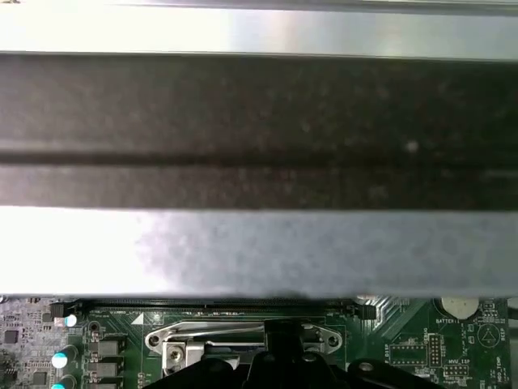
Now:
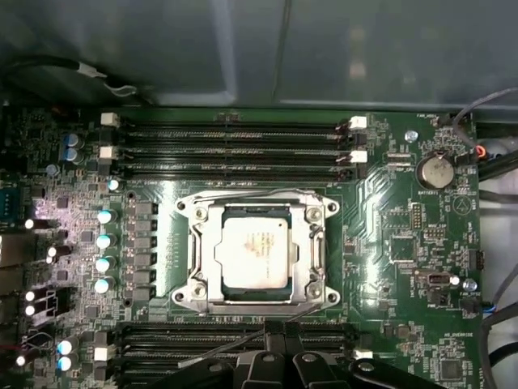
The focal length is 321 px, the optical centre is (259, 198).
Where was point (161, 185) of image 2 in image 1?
[130, 315]
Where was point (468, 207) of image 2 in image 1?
[495, 338]
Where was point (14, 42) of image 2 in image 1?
out of view
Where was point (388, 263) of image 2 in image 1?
out of view
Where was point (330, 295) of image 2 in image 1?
out of view
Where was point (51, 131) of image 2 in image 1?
out of view
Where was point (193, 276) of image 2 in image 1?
out of view
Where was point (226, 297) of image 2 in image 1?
out of view
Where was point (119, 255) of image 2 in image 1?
out of view
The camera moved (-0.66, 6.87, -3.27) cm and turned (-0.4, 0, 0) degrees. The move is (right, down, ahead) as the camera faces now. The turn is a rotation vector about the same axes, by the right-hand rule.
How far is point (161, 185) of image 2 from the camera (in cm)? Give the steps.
Match in image 1: (130, 315)
Lens distortion: small
With the camera's turn undone = (130, 315) rotated by (0.4, 0, 0) degrees = (130, 312)
Disparity in y = 312 - 185 = 127 px
Pixels from centre = 312 - 198 = 114 px
Depth = (focal length * move down - pixels from centre * move ahead) / disparity = (321 * 6.87 - 114 * (-3.27)) / 127 = (2205.27 - (-372.78)) / 127 = 2578.05 / 127 = 20.3 cm
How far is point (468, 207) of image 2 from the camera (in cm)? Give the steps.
Match in image 1: (495, 338)
Lens distortion: small
With the camera's turn undone = (495, 338) rotated by (0.4, 0, 0) degrees = (494, 335)
Disparity in y = 335 - 207 = 128 px
Pixels from centre = 335 - 198 = 137 px
Depth = (focal length * move down - pixels from centre * move ahead) / disparity = (321 * 6.87 - 137 * (-3.27)) / 128 = (2205.27 - (-447.99)) / 128 = 2653.26 / 128 = 20.7 cm
